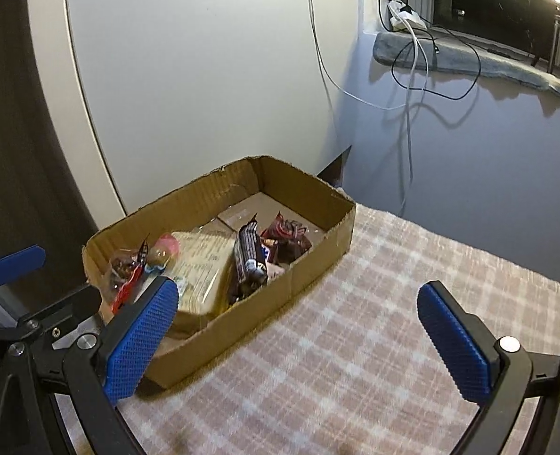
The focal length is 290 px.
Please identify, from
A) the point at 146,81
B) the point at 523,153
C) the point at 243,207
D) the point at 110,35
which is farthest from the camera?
the point at 523,153

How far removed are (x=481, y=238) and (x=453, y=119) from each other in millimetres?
346

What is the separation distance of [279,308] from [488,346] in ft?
0.733

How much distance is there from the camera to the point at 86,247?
25.9 centimetres

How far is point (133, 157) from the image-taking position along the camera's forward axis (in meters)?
0.288

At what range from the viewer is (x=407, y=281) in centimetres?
28.7

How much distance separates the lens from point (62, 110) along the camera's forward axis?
190mm

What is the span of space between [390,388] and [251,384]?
117mm

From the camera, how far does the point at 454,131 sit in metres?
0.573

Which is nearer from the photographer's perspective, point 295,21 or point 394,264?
point 394,264

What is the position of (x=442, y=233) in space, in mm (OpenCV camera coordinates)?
(468, 28, 747)

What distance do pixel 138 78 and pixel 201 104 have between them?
10.1 centimetres

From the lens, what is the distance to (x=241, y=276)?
247 mm

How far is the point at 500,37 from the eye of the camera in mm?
804

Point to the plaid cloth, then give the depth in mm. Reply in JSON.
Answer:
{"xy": [364, 325], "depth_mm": 256}

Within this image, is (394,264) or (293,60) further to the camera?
(293,60)

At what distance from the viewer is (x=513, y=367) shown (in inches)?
2.00

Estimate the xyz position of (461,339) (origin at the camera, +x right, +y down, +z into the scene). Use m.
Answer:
(0.053, 0.035, 0.070)
